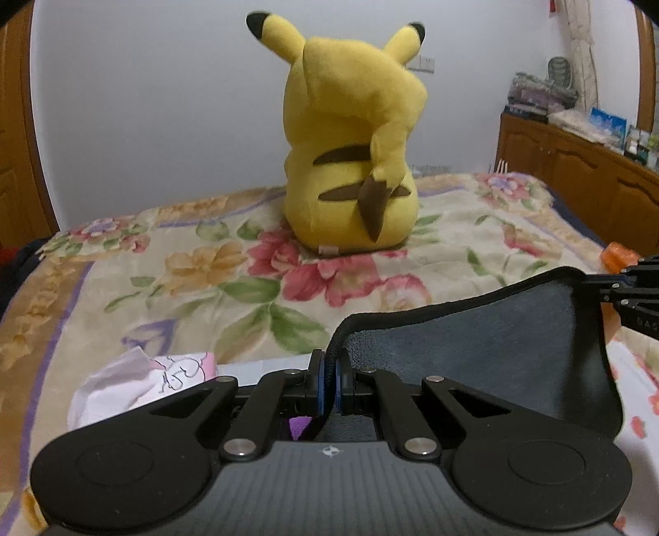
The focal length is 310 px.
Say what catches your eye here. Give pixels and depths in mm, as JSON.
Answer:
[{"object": "wooden cabinet", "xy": [577, 173], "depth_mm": 1013}, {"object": "yellow Pikachu plush", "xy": [350, 144], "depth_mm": 418}, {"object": "floral blanket", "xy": [185, 268], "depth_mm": 463}, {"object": "grey-blue towel", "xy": [494, 351], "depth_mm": 186}]

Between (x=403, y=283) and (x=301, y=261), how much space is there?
0.160m

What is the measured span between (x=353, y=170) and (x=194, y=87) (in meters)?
1.096

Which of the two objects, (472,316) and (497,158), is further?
(497,158)

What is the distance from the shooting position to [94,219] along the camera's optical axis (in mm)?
1192

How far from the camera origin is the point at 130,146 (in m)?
1.064

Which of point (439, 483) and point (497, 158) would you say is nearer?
point (439, 483)

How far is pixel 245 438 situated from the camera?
0.061m

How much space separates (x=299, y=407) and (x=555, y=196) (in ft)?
3.352

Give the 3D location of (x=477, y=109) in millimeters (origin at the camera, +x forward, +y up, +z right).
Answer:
(1362, 976, 804)

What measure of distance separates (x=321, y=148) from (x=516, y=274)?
0.378 m

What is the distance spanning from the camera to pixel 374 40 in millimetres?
1068

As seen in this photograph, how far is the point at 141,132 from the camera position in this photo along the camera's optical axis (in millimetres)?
1052

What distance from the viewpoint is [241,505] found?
41 millimetres

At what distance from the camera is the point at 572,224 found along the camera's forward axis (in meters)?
0.656

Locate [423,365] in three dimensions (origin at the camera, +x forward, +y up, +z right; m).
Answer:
(0.167, -0.046, 0.052)

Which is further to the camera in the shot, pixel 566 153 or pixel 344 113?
pixel 566 153

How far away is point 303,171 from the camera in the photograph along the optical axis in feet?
1.506
